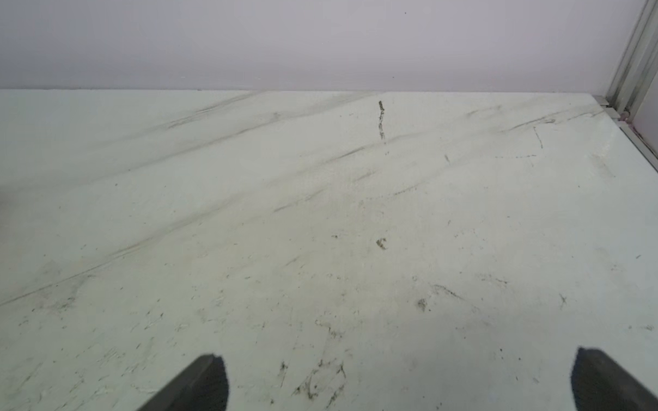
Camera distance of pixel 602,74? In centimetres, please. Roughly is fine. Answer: 43 cm.
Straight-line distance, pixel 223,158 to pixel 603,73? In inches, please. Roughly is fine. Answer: Close to 19 in.
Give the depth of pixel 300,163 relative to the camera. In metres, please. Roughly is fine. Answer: Somewhere near 0.37 m.
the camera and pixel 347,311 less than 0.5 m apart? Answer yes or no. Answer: yes
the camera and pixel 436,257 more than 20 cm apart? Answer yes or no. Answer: yes
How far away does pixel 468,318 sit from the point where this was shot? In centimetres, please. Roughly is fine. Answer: About 25 cm from the camera.
